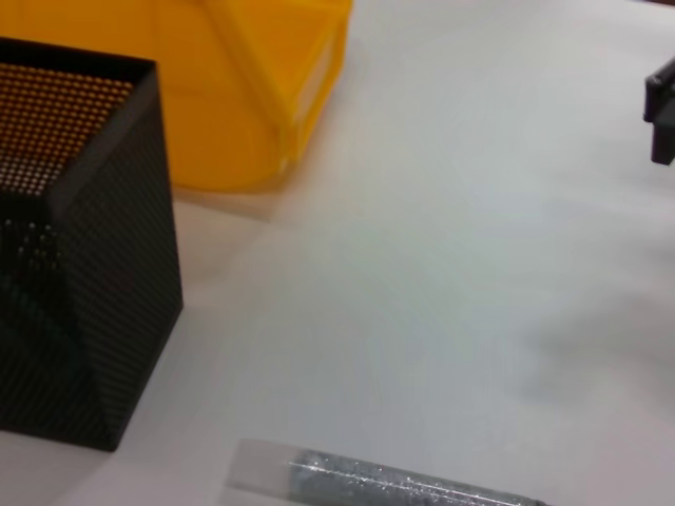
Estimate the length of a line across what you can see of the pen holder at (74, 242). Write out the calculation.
Physical size ≈ 12.8 cm
Opposite edges: (91, 52), (91, 447)
Size in pixels = 447 - 52 = 395 px
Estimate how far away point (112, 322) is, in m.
0.20
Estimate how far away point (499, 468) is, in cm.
22.6
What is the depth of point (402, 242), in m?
0.31
